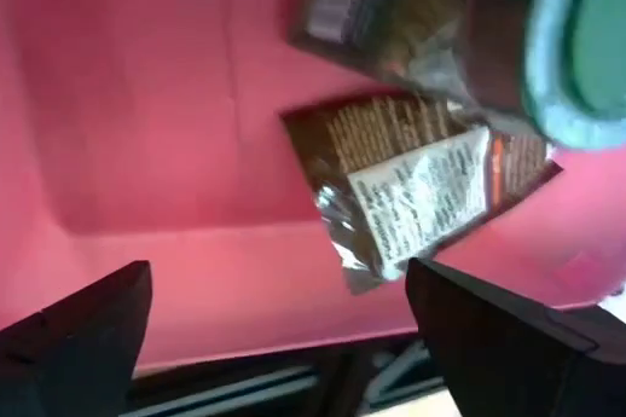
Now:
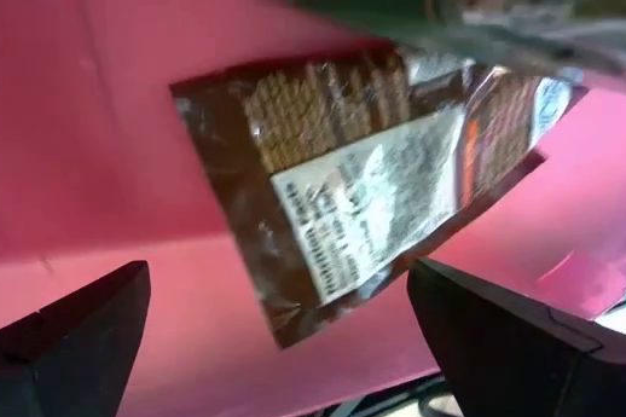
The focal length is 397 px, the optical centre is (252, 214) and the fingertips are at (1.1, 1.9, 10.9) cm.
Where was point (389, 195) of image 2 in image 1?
[433, 191]
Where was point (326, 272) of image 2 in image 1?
[386, 244]
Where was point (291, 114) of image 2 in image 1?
[361, 132]
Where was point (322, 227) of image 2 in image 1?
[383, 212]
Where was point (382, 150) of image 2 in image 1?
[427, 158]
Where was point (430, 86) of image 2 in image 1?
[462, 112]
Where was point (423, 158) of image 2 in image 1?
[459, 166]
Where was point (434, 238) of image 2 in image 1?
[470, 225]
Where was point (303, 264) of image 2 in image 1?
[370, 237]
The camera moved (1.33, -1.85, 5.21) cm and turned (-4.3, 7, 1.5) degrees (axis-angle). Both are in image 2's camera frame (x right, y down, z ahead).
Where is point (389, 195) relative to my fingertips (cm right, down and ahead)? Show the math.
In image 1: (433, 191)
Lens distortion: small
Without the rotation = (433, 191) rotated by (4.3, -7, -1.5) degrees = (377, 159)
Disparity in y = 159 - 195 = -36 px
Pixels from centre = 159 - 214 = -55 px
Depth = (focal length * move down - pixels from centre * move ahead) / disparity = (397 * (-1.85) - (-55) * 5.21) / (-36) = (-734.45 - (-286.55)) / (-36) = -447.9 / (-36) = 12.4 cm
Right of the camera = (x - centre x) * depth / focal length = (389 - 252) * 12.4 / 397 = 4.3 cm
Down from the camera = (y - centre y) * depth / focal length = (195 - 214) * 12.4 / 397 = -0.6 cm
From the fingertips = (right, down, depth) - fingertips = (4.3, -0.6, 12.4) - (1.1, 1.9, 10.9) = (3.2, -2.5, 1.5) cm
Is that point where the fingertips would close? no
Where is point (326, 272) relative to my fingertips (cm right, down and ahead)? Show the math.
In image 1: (386, 244)
Lens distortion: small
Without the rotation = (386, 244) rotated by (4.3, -7, -1.5) degrees = (334, 211)
Disparity in y = 211 - 272 = -61 px
Pixels from centre = 211 - 214 = -3 px
Depth = (focal length * move down - pixels from centre * move ahead) / disparity = (397 * (-1.85) - (-3) * 5.21) / (-61) = (-734.45 - (-15.63)) / (-61) = -718.82 / (-61) = 11.8 cm
Right of the camera = (x - centre x) * depth / focal length = (326 - 252) * 11.8 / 397 = 2.2 cm
Down from the camera = (y - centre y) * depth / focal length = (272 - 214) * 11.8 / 397 = 1.7 cm
From the fingertips = (right, down, depth) - fingertips = (2.2, 1.7, 11.8) - (1.1, 1.9, 10.9) = (1.1, -0.2, 0.9) cm
Is that point where the fingertips would close? maybe
